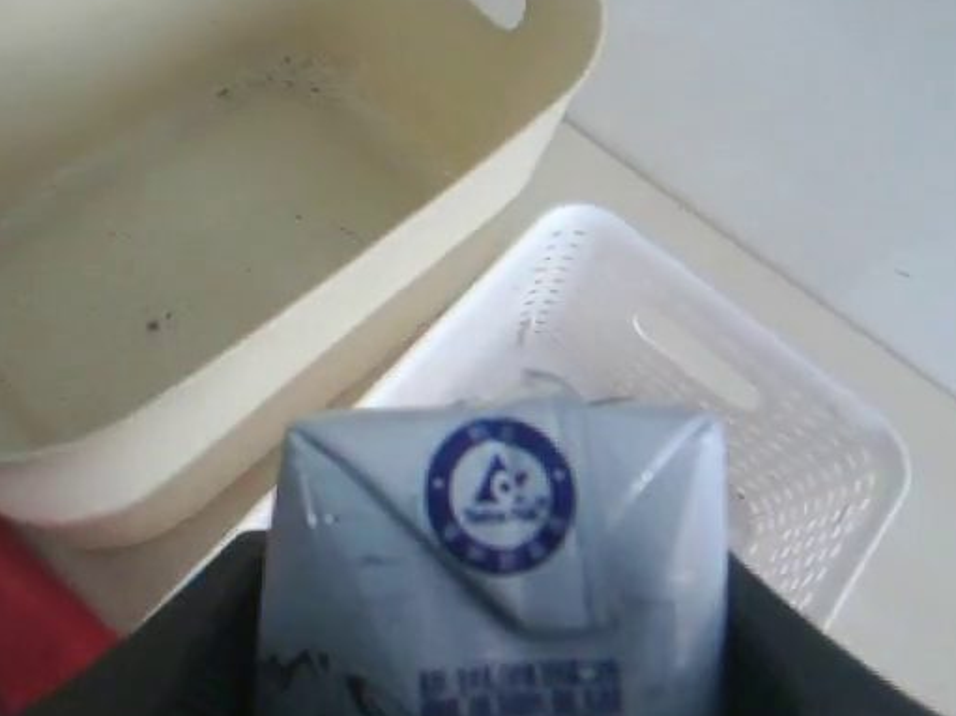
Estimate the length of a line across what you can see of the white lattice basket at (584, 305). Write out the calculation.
Real span ≈ 14.9 cm
Edges: (463, 298), (897, 504)
Apparent span = sqrt((897 - 463)^2 + (504 - 298)^2) = 480 px
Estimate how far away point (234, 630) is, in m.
0.095
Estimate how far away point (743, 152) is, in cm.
39.2
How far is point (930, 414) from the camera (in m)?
0.407
